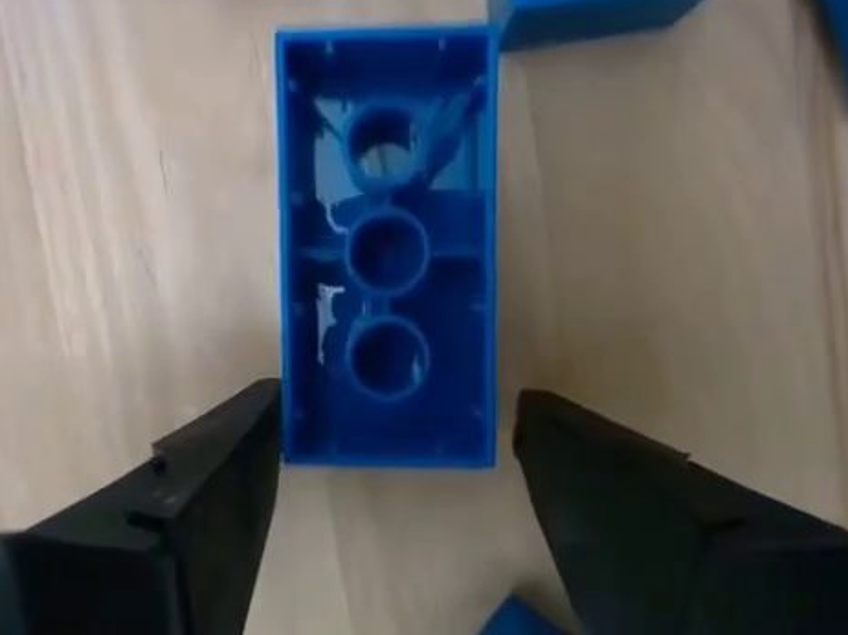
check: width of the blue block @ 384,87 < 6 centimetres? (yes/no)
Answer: yes
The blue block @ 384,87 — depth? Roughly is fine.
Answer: about 10 centimetres
